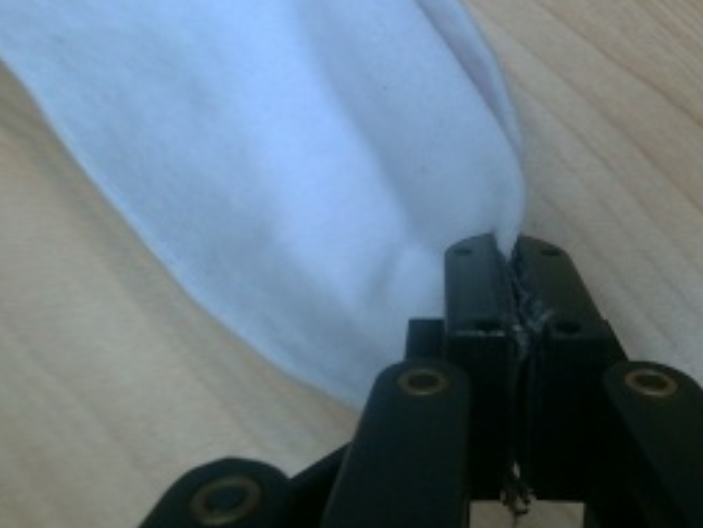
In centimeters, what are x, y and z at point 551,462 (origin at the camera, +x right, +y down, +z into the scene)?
(2.6, 2.6, 7.6)

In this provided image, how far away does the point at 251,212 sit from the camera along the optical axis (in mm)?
114

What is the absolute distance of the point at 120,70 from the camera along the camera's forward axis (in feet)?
0.408

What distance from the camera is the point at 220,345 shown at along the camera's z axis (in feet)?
0.422

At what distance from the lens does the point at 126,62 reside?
12.5cm

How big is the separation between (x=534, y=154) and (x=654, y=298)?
4.1 centimetres

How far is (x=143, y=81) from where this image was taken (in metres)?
0.123

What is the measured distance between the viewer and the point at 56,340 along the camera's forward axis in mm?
132

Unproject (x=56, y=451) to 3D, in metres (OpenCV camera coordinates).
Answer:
(-0.057, 0.037, 0.128)

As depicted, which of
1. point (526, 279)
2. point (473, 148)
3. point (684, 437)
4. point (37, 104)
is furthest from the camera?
point (37, 104)

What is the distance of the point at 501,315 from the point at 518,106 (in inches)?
2.78

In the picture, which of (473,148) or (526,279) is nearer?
(526,279)

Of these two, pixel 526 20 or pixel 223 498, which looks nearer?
pixel 223 498

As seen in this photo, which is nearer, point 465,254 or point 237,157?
point 465,254

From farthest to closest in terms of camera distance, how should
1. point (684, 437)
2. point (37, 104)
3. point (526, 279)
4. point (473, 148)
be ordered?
point (37, 104) > point (473, 148) > point (526, 279) > point (684, 437)

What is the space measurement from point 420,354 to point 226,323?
1.96 inches

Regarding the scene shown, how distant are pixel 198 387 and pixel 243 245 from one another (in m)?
0.034

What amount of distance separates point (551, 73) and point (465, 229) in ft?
0.166

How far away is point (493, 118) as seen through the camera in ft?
0.377

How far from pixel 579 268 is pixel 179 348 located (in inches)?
3.34

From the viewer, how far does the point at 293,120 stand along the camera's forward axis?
11.6 cm

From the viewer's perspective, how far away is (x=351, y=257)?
10.8cm

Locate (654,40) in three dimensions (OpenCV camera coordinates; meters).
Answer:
(0.071, -0.053, 0.132)
